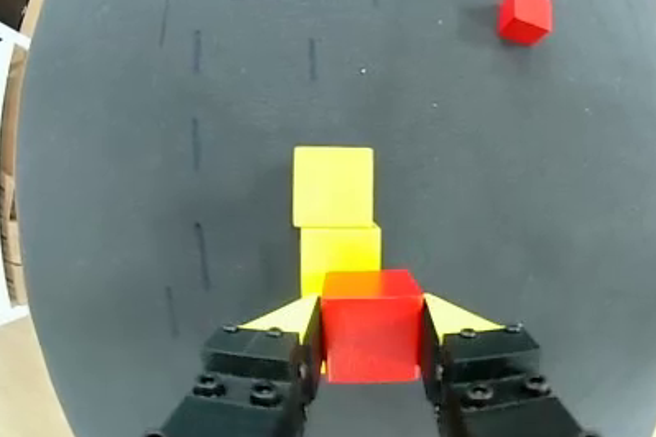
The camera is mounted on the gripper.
Q1. How wide is the yellow cube at column 331, row 176 from the gripper's point of view? Roughly is fine.
A1. It's about 3 cm across.

Q2. Depth of the red cube at column 525, row 20 from the viewer? Roughly is fine.
A2. Close to 20 cm.

Q3. Camera distance of the yellow cube at column 331, row 176? Roughly is fine.
A3. It's roughly 13 cm from the lens.

